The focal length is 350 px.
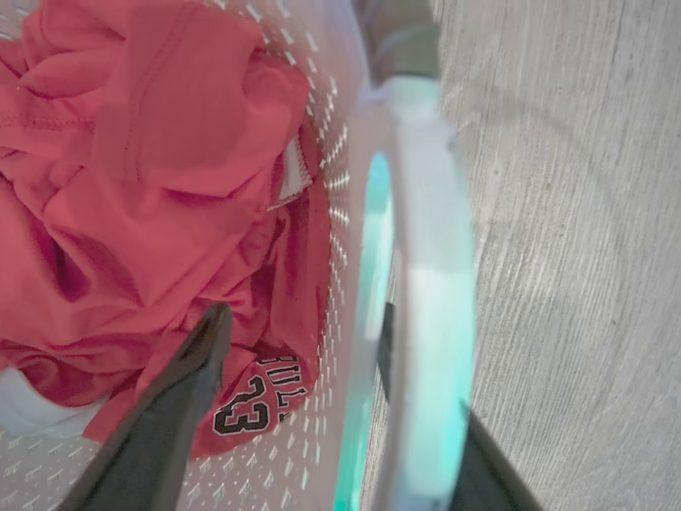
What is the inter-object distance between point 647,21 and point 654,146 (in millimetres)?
70

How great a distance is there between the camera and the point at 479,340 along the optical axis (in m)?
0.242

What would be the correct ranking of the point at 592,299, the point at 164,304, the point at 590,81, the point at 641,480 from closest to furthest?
the point at 164,304, the point at 590,81, the point at 592,299, the point at 641,480

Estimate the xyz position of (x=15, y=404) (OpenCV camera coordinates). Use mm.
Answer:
(-161, 75, 151)

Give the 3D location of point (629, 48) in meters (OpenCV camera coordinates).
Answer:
(0.163, -0.117, 0.208)

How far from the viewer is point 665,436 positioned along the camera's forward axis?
26.1cm

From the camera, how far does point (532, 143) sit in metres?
0.219

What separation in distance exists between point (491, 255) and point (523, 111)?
3.40 inches

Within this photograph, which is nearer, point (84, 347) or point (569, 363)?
point (84, 347)

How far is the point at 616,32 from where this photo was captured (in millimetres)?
206

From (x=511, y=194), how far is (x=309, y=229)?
0.436ft

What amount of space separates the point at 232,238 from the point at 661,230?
0.255 metres

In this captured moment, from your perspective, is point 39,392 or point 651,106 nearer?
point 39,392

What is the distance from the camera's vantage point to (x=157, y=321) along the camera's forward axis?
15.2 centimetres

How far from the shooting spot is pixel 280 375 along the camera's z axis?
175mm

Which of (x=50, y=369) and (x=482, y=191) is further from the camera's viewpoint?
(x=482, y=191)

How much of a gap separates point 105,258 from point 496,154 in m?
0.217

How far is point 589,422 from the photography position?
0.258 metres

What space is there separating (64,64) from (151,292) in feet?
0.320

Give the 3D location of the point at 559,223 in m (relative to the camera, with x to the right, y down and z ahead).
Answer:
(0.132, -0.020, 0.228)

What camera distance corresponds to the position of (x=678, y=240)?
231mm

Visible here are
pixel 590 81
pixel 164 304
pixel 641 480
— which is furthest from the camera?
pixel 641 480

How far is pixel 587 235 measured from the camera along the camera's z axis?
9.06 inches
